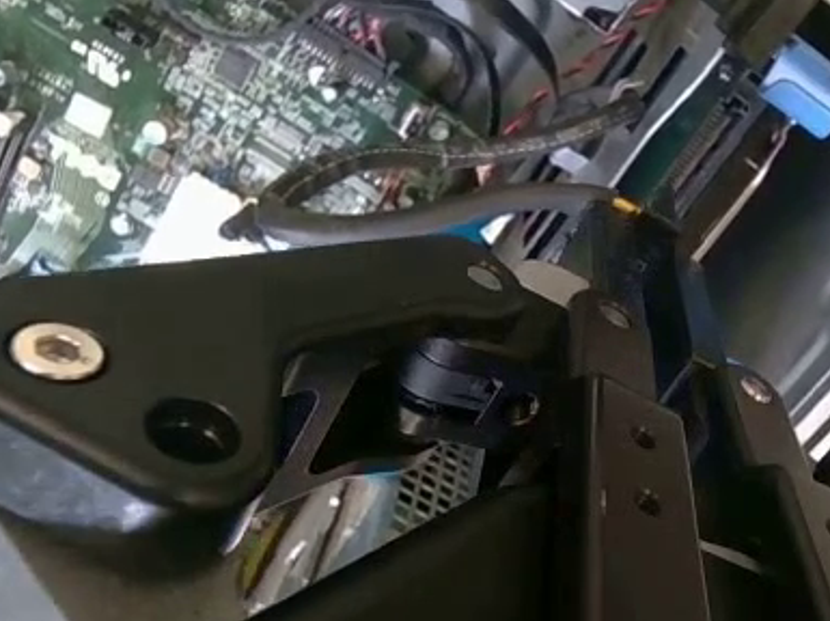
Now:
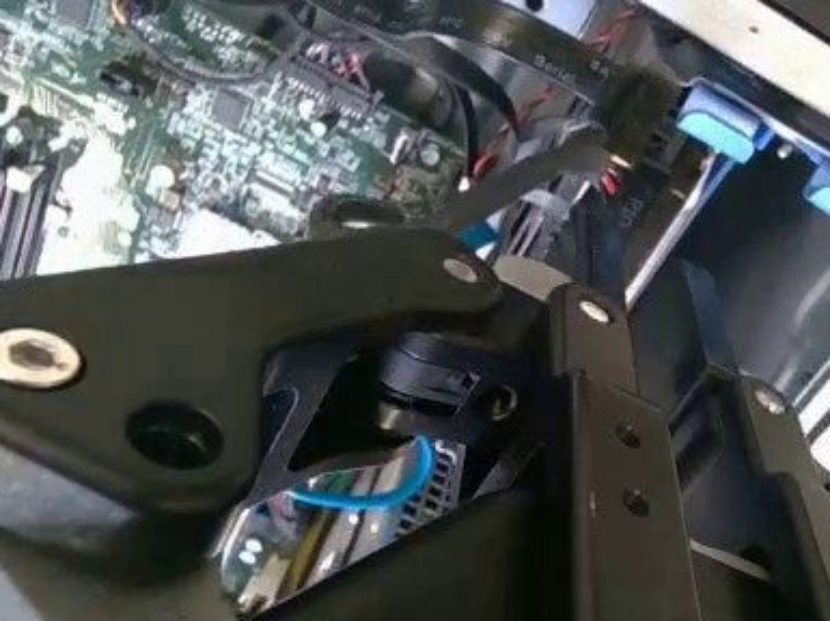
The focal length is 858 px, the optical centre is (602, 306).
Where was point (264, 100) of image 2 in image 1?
[271, 62]
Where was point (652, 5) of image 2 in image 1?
out of view
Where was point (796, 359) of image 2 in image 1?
[827, 331]
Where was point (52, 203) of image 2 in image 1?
[27, 154]
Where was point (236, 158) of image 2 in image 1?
[234, 121]
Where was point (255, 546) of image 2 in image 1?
hidden
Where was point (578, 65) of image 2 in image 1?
out of view
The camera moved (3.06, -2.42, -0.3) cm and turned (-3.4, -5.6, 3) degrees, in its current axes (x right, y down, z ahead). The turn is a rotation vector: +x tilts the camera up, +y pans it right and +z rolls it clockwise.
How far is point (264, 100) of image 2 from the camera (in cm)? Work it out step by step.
In image 1: (271, 62)
Lens distortion: small
Corrected for the turn = (271, 62) rotated by (3.4, 5.6, -3) degrees = (346, 30)
Disparity in x = 346 - 264 = 82 px
Pixels from centre = 346 - 602 = -256 px
Depth = (focal length * move right - pixels from centre * move ahead) / disparity = (858 * 3.06 - (-256) * (-0.3)) / 82 = (2625.48 - 76.8) / 82 = 2548.68 / 82 = 31.1 cm
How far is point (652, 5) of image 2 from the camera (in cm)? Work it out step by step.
In image 1: out of view, so can't triangulate
Depth ~ 15.1 cm
